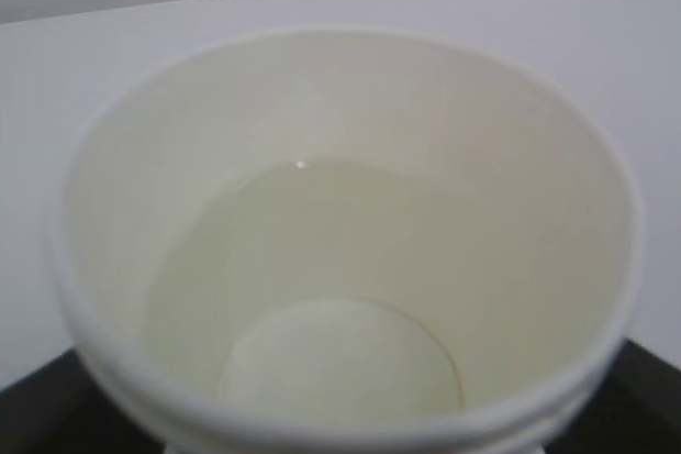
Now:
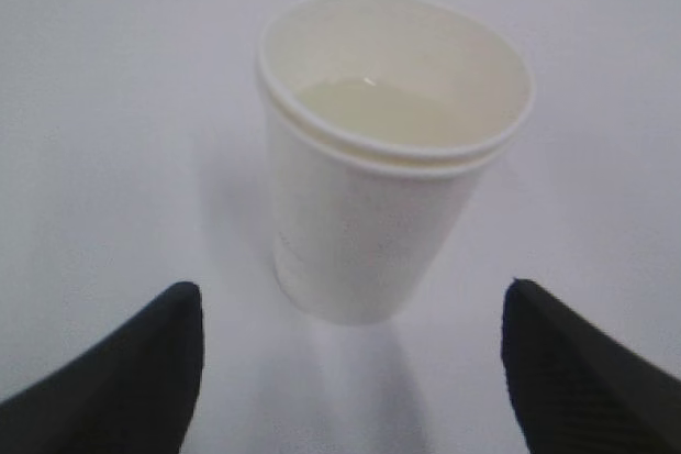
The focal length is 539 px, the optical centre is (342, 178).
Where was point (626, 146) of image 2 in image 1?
out of view
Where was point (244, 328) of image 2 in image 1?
out of view
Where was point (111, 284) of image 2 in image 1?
out of view
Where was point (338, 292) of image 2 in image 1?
out of view
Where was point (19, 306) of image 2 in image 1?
out of view
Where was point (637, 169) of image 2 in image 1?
out of view
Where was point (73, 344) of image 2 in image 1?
out of view
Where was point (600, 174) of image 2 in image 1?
[665, 222]
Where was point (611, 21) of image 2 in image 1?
[606, 20]
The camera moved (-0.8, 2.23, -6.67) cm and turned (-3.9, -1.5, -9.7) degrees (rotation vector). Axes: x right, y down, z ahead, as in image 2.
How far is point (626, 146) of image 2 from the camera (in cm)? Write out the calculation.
In image 1: out of view, so can't triangulate
Depth by eye ≈ 26.1 cm
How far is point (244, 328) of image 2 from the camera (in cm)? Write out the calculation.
In image 1: out of view, so can't triangulate
Depth by eye ≈ 16.7 cm
